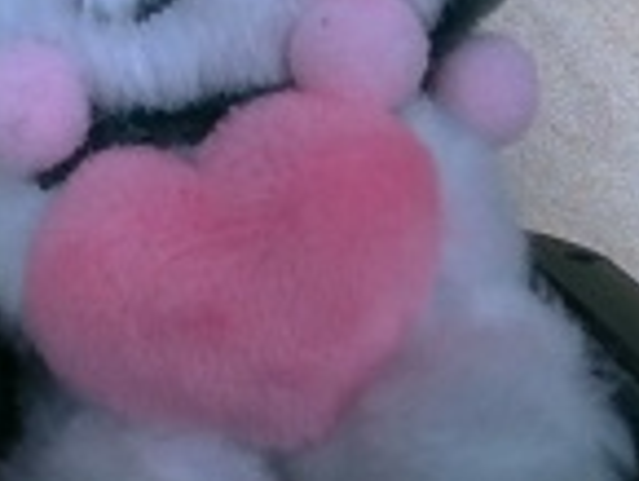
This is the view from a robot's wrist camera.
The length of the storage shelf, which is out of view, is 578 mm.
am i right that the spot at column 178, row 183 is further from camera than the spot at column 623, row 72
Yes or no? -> No.
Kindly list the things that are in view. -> Plush heart, round pom-poms, pale fluffy fur, dark object at the right edge
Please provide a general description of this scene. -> A plush pink heart lies against fluffy, pale fur in a blurry close-up. Three round pink pom-poms appear near the top, and dark areas are visible around the fur. A pale, speckled surface can be seen at the upper right.
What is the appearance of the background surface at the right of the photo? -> It is a pale beige, speckled surface.
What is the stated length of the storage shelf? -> The stated length of the storage shelf is 578 mm.
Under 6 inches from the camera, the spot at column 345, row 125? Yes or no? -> Yes.
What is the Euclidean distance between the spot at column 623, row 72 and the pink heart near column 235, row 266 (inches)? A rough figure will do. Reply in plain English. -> The real-world distance between the spot at column 623, row 72 and the pink heart near column 235, row 266 is approximately 3 inches.
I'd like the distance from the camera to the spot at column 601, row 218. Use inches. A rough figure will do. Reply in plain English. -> The z-distance from the camera to the spot at column 601, row 218 is 5 inches.
